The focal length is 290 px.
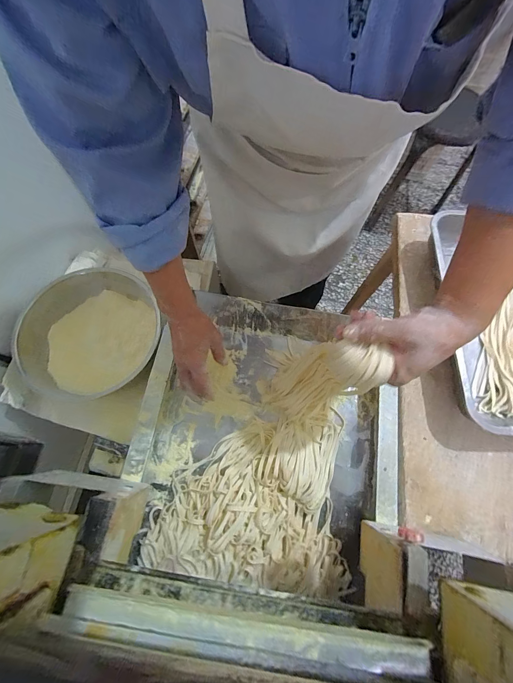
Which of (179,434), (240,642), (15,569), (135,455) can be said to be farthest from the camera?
(179,434)

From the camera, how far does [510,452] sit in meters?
0.468

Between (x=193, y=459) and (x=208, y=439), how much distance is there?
1.62 inches

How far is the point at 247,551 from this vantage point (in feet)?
1.407

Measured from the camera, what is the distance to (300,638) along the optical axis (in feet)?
0.699

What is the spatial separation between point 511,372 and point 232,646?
1.834ft

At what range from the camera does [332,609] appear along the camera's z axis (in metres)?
0.290

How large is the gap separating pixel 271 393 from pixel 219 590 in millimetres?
289

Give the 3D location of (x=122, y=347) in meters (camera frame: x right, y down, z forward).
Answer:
(-0.274, 0.012, 0.590)

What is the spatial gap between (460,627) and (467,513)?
27.5 centimetres

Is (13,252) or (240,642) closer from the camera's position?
(240,642)

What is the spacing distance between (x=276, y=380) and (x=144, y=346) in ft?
0.916

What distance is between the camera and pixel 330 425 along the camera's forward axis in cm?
52.6

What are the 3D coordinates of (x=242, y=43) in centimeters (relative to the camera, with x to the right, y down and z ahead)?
(-0.9, -19.2, 18.4)

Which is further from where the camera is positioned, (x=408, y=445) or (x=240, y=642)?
(x=408, y=445)

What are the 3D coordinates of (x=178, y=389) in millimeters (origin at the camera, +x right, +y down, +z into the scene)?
(-145, 89, 532)

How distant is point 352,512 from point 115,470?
40.9cm

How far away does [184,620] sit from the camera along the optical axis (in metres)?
0.215

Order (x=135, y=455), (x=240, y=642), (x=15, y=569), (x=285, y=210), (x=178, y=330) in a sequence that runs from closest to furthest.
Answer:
(x=15, y=569)
(x=240, y=642)
(x=178, y=330)
(x=135, y=455)
(x=285, y=210)

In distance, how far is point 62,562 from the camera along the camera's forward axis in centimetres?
24.1

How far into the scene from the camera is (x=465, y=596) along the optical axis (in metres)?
0.223

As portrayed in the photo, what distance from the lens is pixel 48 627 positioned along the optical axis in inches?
8.08

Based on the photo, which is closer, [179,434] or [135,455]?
[135,455]
